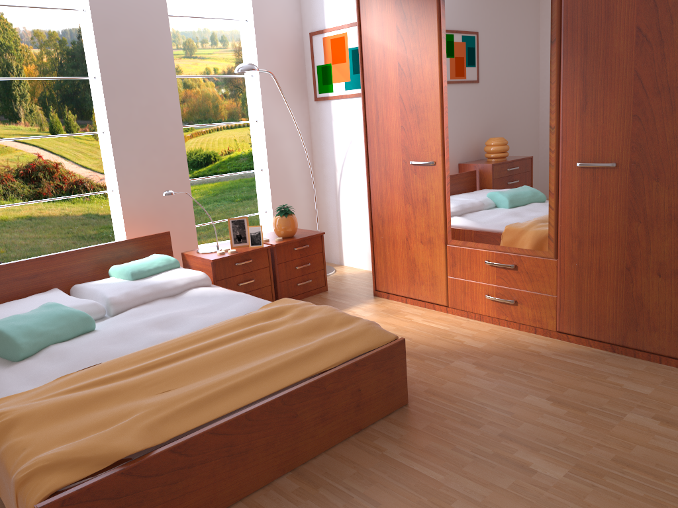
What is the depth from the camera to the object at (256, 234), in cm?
374.5
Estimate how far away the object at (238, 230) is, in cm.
378.3
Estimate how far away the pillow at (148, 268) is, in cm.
344.6
